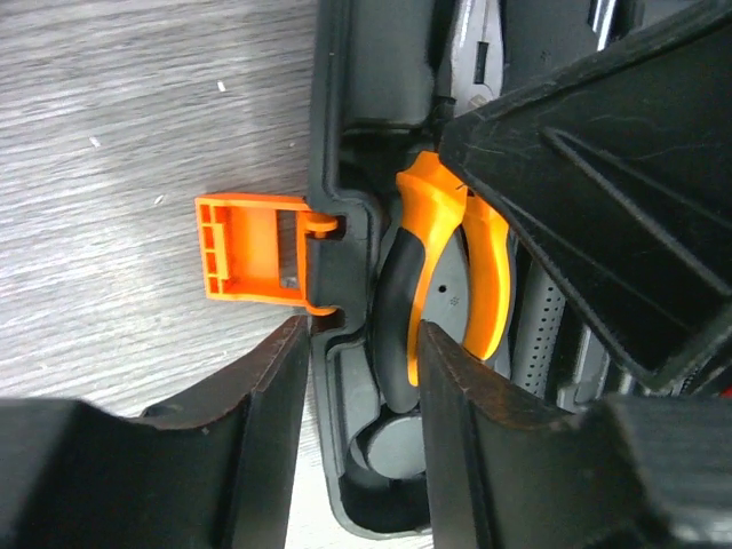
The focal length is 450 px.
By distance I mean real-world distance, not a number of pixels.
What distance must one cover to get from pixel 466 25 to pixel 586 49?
4.2 cm

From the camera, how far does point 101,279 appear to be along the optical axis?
0.15 m

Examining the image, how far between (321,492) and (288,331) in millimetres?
125

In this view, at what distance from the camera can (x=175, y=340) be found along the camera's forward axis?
0.557 ft

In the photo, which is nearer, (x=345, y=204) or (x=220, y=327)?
(x=345, y=204)

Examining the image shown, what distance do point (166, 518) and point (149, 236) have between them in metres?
0.13

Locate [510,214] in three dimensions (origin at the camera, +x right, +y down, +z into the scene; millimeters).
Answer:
(35, -15, 110)

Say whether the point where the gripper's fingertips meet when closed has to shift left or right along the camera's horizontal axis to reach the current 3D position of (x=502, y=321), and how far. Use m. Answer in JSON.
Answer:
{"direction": "right", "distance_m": 0.053}

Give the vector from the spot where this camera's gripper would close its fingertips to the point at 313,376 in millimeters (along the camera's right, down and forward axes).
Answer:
(-16, 17, 4)

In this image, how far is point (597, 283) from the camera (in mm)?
93

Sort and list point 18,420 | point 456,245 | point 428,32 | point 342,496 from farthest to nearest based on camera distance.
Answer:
point 342,496 → point 456,245 → point 428,32 → point 18,420

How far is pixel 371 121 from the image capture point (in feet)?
0.42

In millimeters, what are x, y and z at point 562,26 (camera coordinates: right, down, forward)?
(58, -74, 131)

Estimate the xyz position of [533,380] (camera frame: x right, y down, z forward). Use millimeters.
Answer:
(71, 44, 190)

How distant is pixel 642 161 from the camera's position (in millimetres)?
81

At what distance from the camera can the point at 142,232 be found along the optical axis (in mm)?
152

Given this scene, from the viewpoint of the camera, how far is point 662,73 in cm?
7.4

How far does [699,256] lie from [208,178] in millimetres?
136

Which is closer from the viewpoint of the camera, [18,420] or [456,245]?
[18,420]

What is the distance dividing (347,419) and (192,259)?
8.0cm

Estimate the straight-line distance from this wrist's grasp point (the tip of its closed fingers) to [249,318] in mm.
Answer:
49

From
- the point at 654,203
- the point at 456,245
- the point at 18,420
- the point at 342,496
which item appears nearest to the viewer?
the point at 18,420

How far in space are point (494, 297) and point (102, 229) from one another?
0.449 feet

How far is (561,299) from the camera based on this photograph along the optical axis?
6.93 inches

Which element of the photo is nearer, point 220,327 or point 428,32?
point 428,32

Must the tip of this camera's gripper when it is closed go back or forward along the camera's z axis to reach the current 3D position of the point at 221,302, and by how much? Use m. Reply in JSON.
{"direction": "forward", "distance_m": 0.019}

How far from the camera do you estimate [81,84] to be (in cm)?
13.2
